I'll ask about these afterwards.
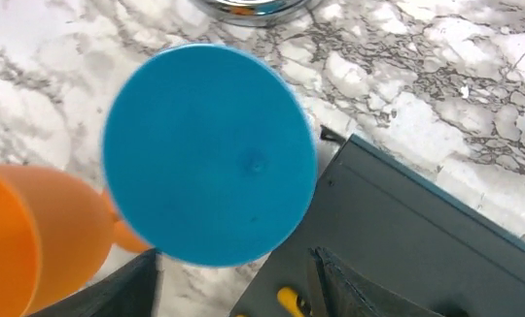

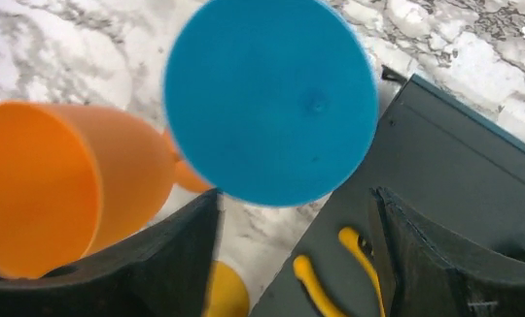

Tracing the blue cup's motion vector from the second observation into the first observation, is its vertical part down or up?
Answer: down
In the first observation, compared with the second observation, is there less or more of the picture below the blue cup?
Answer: less
